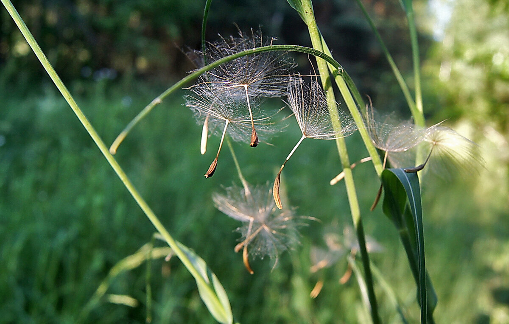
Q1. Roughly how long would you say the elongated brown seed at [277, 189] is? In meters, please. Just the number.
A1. 0.012

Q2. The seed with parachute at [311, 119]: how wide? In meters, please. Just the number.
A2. 0.021

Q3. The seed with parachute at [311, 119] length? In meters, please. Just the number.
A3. 0.038

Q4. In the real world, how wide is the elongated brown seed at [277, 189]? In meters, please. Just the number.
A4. 0.002

